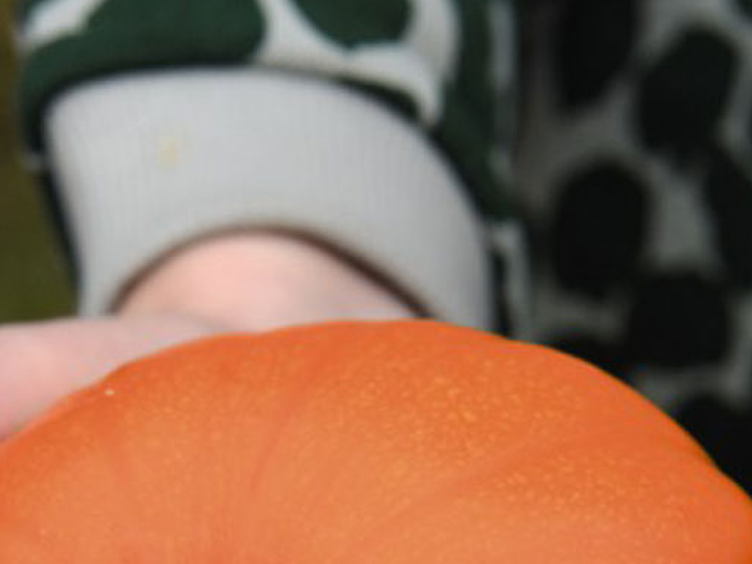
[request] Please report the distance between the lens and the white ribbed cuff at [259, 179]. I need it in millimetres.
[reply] 430
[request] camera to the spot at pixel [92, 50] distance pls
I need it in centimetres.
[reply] 43.3
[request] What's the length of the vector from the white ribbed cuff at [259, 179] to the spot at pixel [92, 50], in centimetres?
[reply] 3.2
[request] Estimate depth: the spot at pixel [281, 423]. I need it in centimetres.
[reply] 35.4
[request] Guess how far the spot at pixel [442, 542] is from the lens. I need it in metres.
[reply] 0.342
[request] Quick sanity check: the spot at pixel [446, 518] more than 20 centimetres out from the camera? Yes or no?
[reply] Yes.
